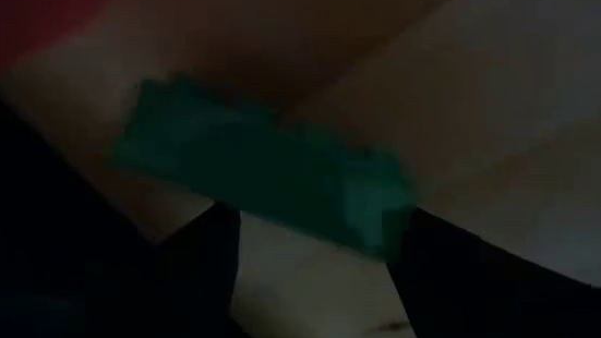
**Does the green brick sit on the left-hand side of the gripper in this picture? Reply YES or NO.**
YES

**how far is the green brick off the gripper line vertically in the hand cam
Use centimeters.**
2.0 centimetres up

